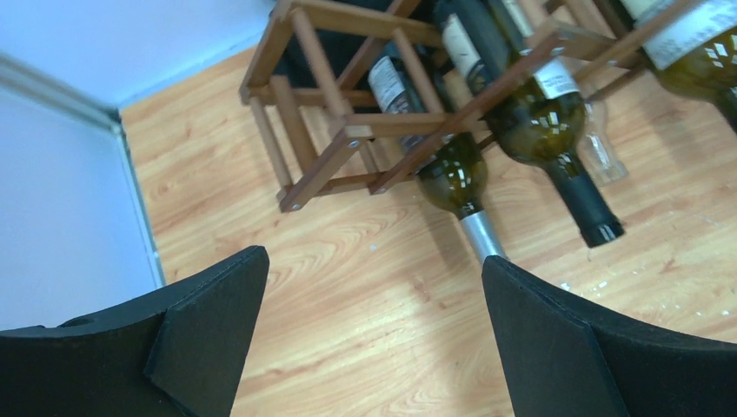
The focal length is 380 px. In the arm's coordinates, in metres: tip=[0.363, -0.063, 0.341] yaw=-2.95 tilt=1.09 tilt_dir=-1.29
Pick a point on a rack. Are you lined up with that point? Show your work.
Rack: pixel (331, 97)
Spot straight below the gripper: (420, 282)
Offset right in the picture: about -0.045 m
Offset up in the picture: about 0.116 m
Picture right, in the arm's axes = (cos(yaw), sin(yaw)) = (cos(-2.95), sin(-2.95)) = (-0.982, -0.190)
Picture up, in the arm's axes = (-sin(yaw), cos(yaw)) = (0.190, -0.982)
Move = offset right * picture right + offset up * picture up = -0.045 * (-0.982, -0.190) + 0.116 * (0.190, -0.982) = (0.066, -0.105) m
Target = tip + move = (0.363, -0.063) + (0.066, -0.105) = (0.429, -0.168) m
Length of the move = sqrt(0.066^2 + (-0.105)^2) = 0.124 m
Lined up (within 0.02 m)? 0.124 >= 0.02, so no
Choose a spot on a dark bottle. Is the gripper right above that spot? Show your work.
Dark bottle: pixel (692, 48)
Spot straight below the gripper: (420, 282)
Offset right in the picture: about 0.219 m
Offset up in the picture: about 0.175 m
Picture right, in the arm's axes = (cos(yaw), sin(yaw)) = (cos(-2.95), sin(-2.95)) = (-0.982, -0.190)
Picture up, in the arm's axes = (-sin(yaw), cos(yaw)) = (0.190, -0.982)
Move = offset right * picture right + offset up * picture up = 0.219 * (-0.982, -0.190) + 0.175 * (0.190, -0.982) = (-0.182, -0.213) m
Target = tip + move = (0.363, -0.063) + (-0.182, -0.213) = (0.181, -0.276) m
Length of the move = sqrt((-0.182)^2 + (-0.213)^2) = 0.280 m
Lined up (within 0.02 m)? 0.280 >= 0.02, so no
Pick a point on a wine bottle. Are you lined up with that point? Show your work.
Wine bottle: pixel (535, 122)
Spot straight below the gripper: (420, 282)
Offset right in the picture: about 0.102 m
Offset up in the picture: about 0.121 m
Picture right, in the arm's axes = (cos(yaw), sin(yaw)) = (cos(-2.95), sin(-2.95)) = (-0.982, -0.190)
Picture up, in the arm's axes = (-sin(yaw), cos(yaw)) = (0.190, -0.982)
Move = offset right * picture right + offset up * picture up = 0.102 * (-0.982, -0.190) + 0.121 * (0.190, -0.982) = (-0.077, -0.138) m
Target = tip + move = (0.363, -0.063) + (-0.077, -0.138) = (0.286, -0.201) m
Length of the move = sqrt((-0.077)^2 + (-0.138)^2) = 0.158 m
Lined up (within 0.02 m)? 0.158 >= 0.02, so no
